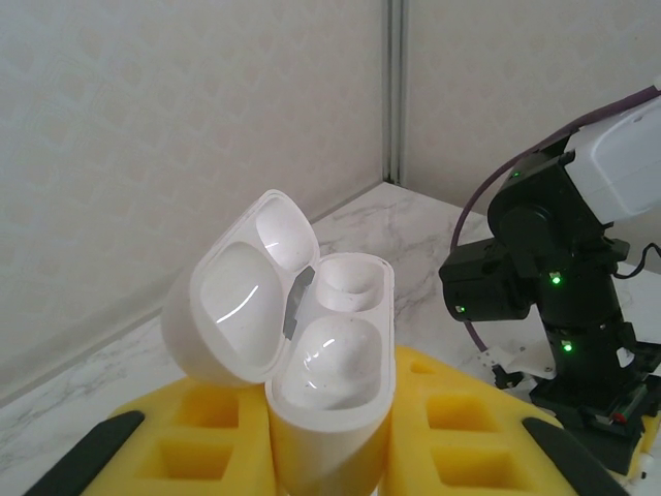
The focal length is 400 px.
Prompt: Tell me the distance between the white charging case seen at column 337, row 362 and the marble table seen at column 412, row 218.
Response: 65.6 cm

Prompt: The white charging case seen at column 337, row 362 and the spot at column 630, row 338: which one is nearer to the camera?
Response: the white charging case seen at column 337, row 362

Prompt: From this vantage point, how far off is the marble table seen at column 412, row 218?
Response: 71.1 cm

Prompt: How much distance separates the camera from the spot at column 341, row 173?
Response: 78.0 cm

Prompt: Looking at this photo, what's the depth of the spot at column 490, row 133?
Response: 70.1 cm

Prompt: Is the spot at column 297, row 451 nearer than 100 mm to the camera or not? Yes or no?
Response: yes

